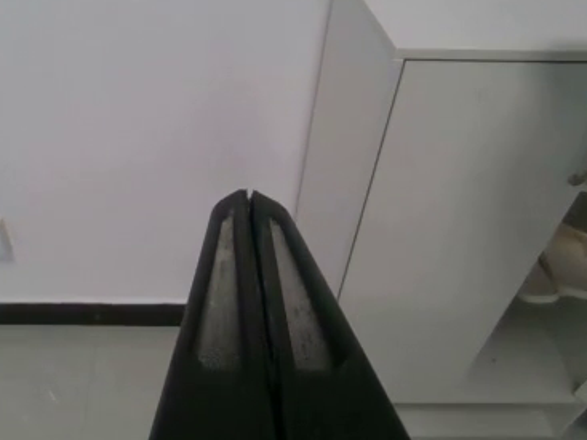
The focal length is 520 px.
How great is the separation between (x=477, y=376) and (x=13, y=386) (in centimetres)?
79.6

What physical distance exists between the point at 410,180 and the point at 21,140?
0.53 m

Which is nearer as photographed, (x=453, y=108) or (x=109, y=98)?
(x=453, y=108)

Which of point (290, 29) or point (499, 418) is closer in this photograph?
point (290, 29)

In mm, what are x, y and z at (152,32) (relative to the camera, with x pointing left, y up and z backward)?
(174, 232, -638)

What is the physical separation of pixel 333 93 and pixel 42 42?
0.36 metres

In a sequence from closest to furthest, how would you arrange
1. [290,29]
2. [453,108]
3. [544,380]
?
[453,108]
[290,29]
[544,380]

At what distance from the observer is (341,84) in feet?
1.98

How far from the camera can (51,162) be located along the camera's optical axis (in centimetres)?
73.5

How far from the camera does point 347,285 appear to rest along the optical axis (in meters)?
0.61

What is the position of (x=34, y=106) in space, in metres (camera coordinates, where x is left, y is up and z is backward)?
(0.351, 0.155, -0.673)

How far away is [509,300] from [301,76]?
0.38 meters

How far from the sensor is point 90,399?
886 mm

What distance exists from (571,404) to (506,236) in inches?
18.08

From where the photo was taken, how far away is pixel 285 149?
30.80 inches

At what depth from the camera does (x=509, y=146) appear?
0.51 m

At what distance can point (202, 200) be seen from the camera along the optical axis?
824 millimetres

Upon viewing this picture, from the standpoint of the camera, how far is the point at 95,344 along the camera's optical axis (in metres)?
0.96

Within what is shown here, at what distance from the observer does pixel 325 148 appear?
67.7 cm

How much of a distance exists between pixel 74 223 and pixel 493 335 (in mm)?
731

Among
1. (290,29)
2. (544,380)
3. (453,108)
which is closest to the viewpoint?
(453,108)

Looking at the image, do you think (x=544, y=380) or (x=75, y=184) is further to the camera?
(x=544, y=380)

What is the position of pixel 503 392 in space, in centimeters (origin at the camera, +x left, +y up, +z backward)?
(-32.6, -27.5, -89.3)
